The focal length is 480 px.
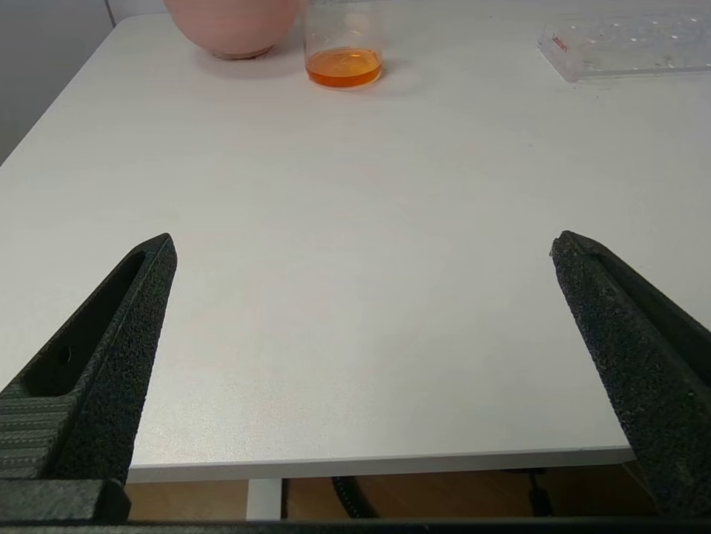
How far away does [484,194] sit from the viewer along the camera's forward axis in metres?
0.334

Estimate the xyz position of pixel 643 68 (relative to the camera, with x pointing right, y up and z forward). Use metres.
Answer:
(0.264, 0.183, 0.451)

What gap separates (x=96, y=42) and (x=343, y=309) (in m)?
0.611

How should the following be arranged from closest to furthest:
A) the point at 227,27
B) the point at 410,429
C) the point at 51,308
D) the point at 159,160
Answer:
the point at 410,429 < the point at 51,308 < the point at 159,160 < the point at 227,27

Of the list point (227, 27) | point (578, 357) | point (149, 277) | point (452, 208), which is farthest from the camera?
point (227, 27)

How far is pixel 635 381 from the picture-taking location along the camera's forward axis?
0.296 feet

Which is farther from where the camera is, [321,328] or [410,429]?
[321,328]

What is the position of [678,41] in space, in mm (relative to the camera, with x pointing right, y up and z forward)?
(318, 222, 484)

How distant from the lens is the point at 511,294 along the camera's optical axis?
0.894 feet

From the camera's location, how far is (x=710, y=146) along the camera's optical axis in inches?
14.55

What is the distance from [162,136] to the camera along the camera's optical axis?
1.299 feet

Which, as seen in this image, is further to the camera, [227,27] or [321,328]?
[227,27]

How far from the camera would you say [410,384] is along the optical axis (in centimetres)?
23.4

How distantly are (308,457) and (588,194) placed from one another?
0.255m

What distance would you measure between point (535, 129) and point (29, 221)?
38.9 centimetres

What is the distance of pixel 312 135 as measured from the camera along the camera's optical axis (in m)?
0.391

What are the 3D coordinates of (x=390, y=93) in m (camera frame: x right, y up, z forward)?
(0.031, 0.158, 0.435)

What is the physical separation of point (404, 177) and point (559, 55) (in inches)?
9.80

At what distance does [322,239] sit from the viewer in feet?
1.005

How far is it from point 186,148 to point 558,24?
421 mm

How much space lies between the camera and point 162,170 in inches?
14.19

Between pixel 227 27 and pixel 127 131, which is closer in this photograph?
pixel 127 131

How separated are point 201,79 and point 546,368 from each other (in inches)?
16.06
